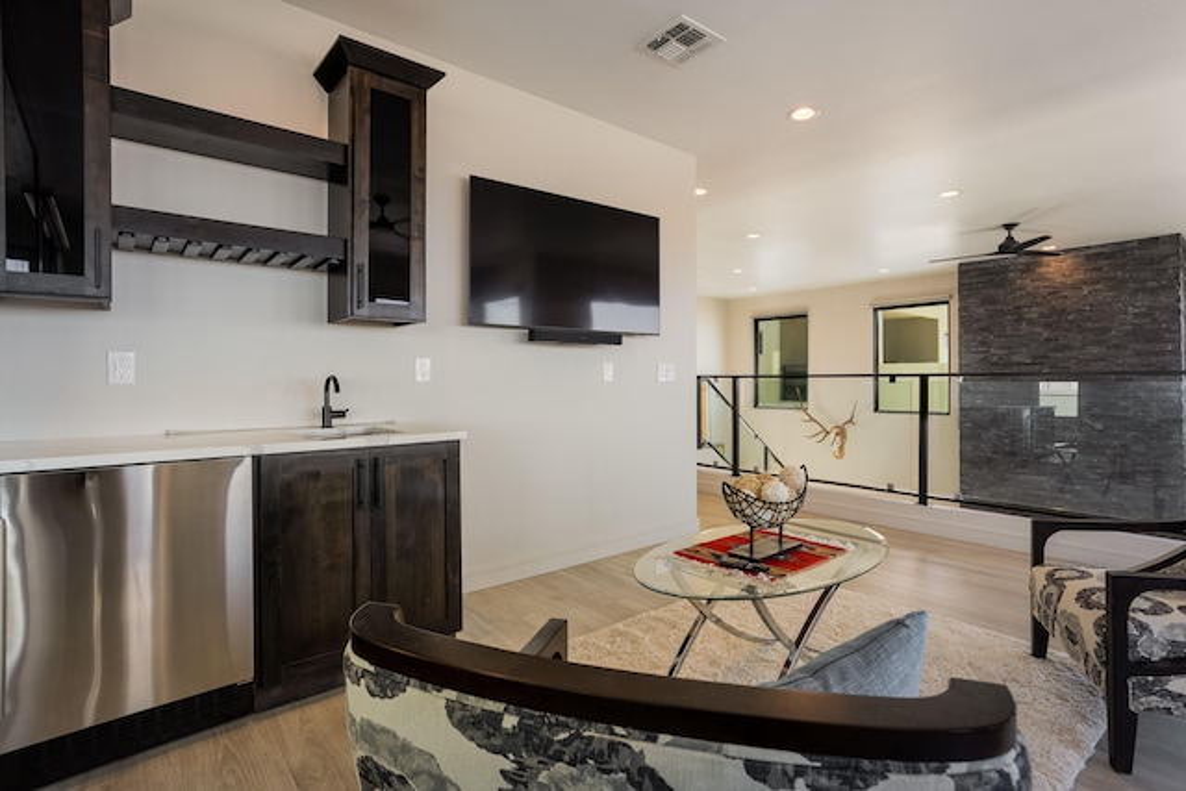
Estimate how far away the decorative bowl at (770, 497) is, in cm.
206.4
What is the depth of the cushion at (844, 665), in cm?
72.8
